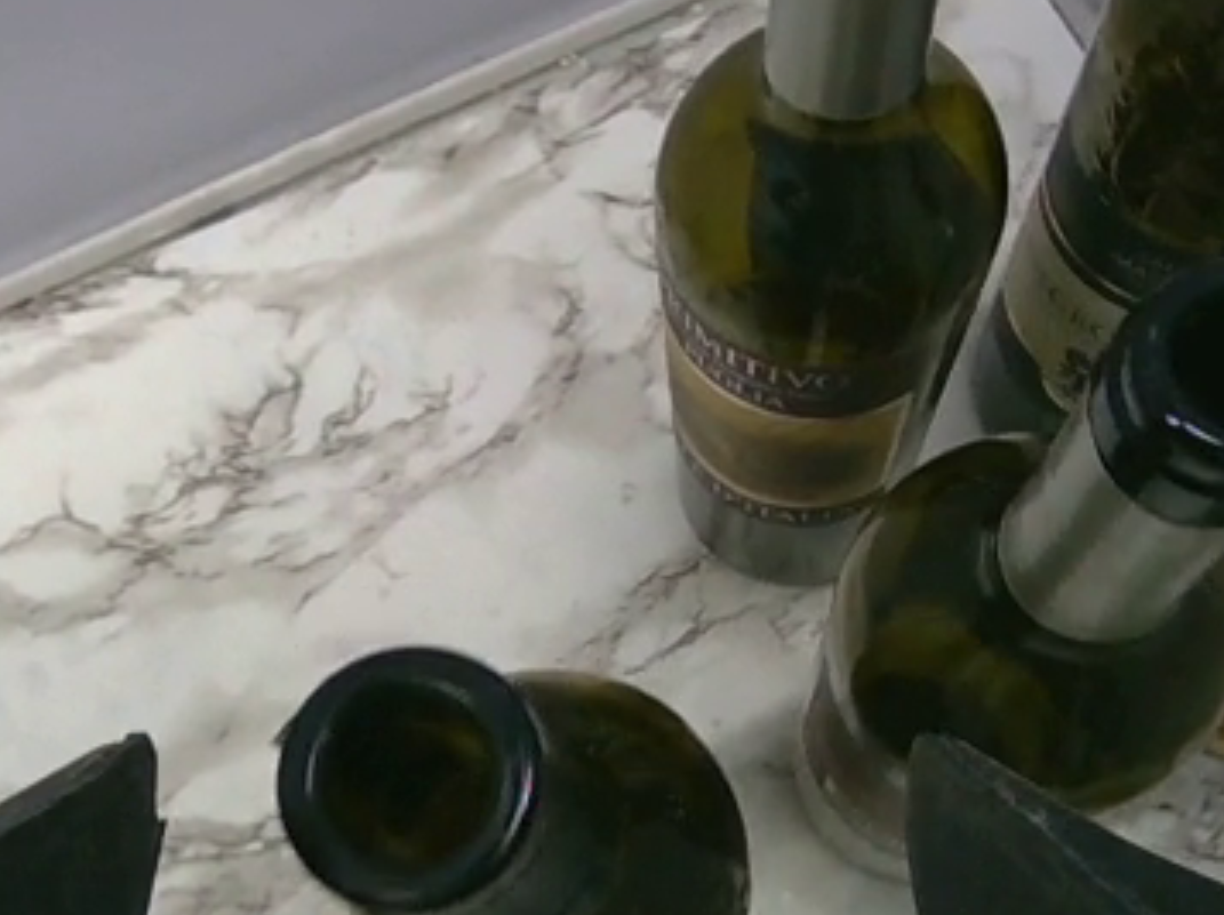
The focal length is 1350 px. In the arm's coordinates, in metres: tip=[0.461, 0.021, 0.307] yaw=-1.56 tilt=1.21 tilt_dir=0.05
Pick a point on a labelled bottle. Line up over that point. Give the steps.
Labelled bottle: at (1037, 608)
Where the gripper would land: (527, 775)
Offset right in the image ≈ 0.070 m
Offset up in the image ≈ 0.036 m
Image right, in the arm's axes = (cos(yaw), sin(yaw)) = (cos(-1.56), sin(-1.56)) = (0.011, -1.000)
Image up, in the arm's axes = (-sin(yaw), cos(yaw)) = (1.000, 0.011)
Move = offset right × image right + offset up × image up = 0.070 × (0.011, -1.000) + 0.036 × (1.000, 0.011) = (0.037, -0.070) m
New position = tip + move = (0.461, 0.021) + (0.037, -0.070) = (0.498, -0.049) m
Length of the move = √(0.037² + (-0.070)²) = 0.079 m
Lined up before moving (within 0.02 m)? 0.079 ≥ 0.02, so no
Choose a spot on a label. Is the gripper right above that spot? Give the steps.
Label: at (793, 443)
Where the gripper would land: (527, 775)
Offset right in the image ≈ 0.041 m
Offset up in the image ≈ 0.112 m
Image right, in the arm's axes = (cos(yaw), sin(yaw)) = (cos(-1.56), sin(-1.56)) = (0.011, -1.000)
Image up, in the arm's axes = (-sin(yaw), cos(yaw)) = (1.000, 0.011)
Move = offset right × image right + offset up × image up = 0.041 × (0.011, -1.000) + 0.112 × (1.000, 0.011) = (0.112, -0.040) m
New position = tip + move = (0.461, 0.021) + (0.112, -0.040) = (0.573, -0.019) m
Length of the move = √(0.112² + (-0.040)²) = 0.119 m
Lined up (within 0.02 m)? 0.119 ≥ 0.02, so no
